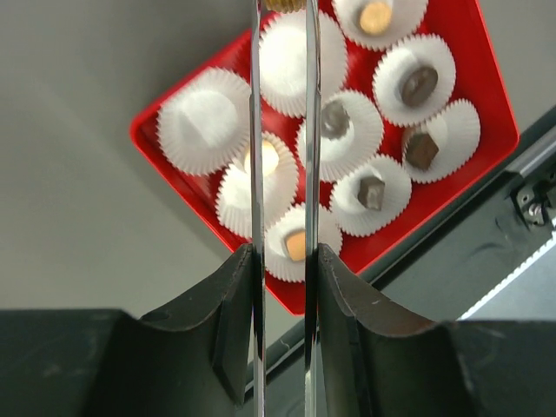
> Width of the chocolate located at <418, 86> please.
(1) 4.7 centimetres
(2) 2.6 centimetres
(2) 2.6 centimetres
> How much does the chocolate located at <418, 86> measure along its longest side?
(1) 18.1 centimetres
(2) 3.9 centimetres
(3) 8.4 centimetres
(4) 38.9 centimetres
(2) 3.9 centimetres
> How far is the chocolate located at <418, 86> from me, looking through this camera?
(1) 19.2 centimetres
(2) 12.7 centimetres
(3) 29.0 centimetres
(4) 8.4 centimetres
(3) 29.0 centimetres
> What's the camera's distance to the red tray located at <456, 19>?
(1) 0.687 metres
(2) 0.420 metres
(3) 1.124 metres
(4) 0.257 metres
(4) 0.257 metres
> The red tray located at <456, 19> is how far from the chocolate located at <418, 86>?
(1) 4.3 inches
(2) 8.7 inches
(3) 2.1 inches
(3) 2.1 inches
